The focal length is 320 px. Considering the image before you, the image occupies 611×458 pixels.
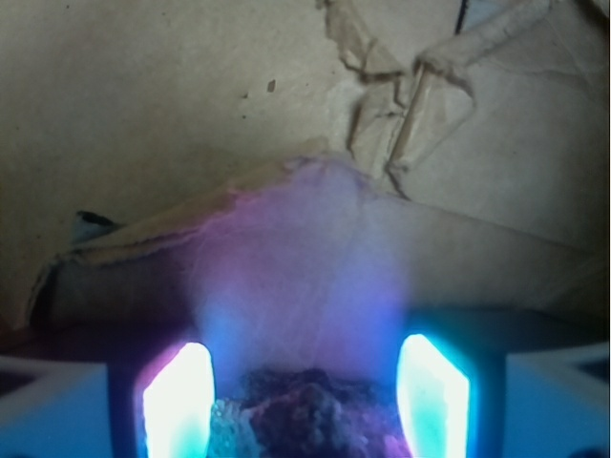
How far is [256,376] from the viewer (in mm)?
68

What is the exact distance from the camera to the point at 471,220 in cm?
6.2

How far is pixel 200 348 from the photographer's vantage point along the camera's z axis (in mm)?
63

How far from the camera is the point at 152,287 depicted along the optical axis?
63 mm

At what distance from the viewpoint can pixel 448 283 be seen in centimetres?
6.5

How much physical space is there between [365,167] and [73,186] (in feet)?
0.181

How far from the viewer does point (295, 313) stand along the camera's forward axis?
6.6cm

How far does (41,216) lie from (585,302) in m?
0.114

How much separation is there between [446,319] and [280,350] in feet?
0.113

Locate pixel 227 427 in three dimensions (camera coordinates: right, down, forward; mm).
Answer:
(-14, 42, 66)

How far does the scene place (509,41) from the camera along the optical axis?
0.173ft

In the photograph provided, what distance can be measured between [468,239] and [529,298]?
20 millimetres

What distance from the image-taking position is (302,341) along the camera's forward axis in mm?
67

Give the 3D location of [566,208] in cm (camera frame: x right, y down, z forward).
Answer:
(5.8, -0.5, 6.1)

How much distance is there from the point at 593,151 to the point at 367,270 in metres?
0.053

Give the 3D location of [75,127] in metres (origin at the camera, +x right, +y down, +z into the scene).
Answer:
(-0.039, -0.019, 0.054)

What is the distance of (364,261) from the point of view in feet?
0.211
